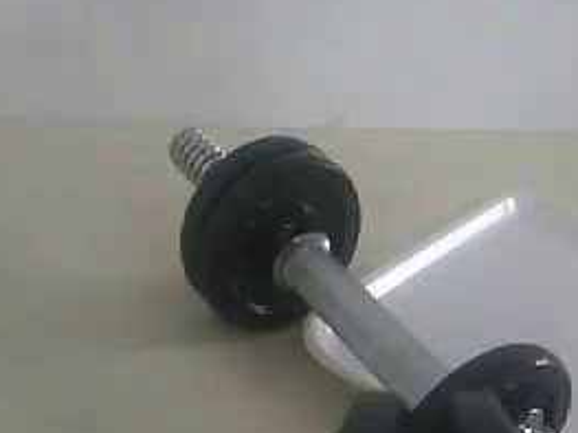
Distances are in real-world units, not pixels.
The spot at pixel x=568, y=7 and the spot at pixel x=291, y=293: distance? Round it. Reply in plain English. distance from the spot at pixel x=568, y=7 to the spot at pixel x=291, y=293 is roughly 34 cm
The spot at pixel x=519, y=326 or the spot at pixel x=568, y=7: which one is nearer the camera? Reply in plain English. Looking at the spot at pixel x=519, y=326 and the spot at pixel x=568, y=7, what sits nearer the lens is the spot at pixel x=519, y=326.
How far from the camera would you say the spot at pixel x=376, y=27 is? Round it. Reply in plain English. The spot at pixel x=376, y=27 sits 72 cm from the camera.
